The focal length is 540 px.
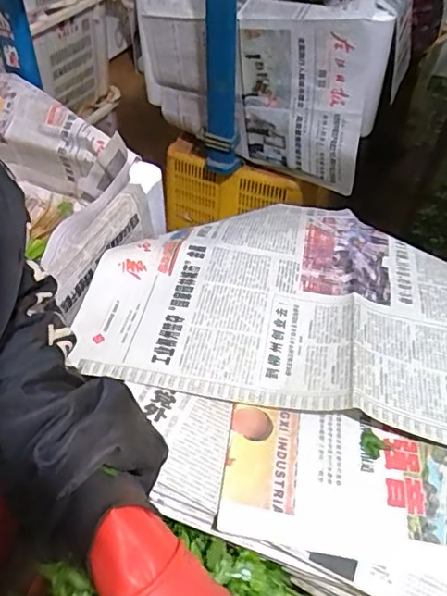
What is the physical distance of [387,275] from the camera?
60.4cm

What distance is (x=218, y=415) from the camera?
0.483 metres

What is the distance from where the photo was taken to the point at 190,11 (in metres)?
1.171

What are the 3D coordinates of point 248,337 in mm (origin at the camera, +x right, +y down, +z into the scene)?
(23, 37, 530)

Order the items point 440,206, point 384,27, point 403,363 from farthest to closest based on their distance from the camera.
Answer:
point 440,206, point 384,27, point 403,363

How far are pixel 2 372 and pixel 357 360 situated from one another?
298 mm

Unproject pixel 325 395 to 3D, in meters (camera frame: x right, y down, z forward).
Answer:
(0.086, 0.082, 0.478)

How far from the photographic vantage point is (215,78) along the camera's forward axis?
1.244 m

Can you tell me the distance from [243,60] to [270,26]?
0.320 feet

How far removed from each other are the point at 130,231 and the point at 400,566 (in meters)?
0.493

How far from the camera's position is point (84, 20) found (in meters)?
1.546

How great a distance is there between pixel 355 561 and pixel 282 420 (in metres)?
0.114

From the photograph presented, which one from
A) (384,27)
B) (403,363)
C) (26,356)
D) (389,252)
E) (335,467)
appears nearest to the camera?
(26,356)

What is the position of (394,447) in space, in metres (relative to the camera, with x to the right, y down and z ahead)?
(0.141, 0.122, 0.473)

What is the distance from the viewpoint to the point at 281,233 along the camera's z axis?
649 mm

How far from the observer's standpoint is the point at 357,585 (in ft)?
1.340

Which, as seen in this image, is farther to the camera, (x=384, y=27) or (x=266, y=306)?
(x=384, y=27)

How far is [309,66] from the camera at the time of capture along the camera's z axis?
3.723 ft

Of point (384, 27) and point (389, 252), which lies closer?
point (389, 252)

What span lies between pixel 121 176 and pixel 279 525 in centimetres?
51.5

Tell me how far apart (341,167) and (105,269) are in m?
0.801

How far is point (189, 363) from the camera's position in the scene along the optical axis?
51.1 centimetres
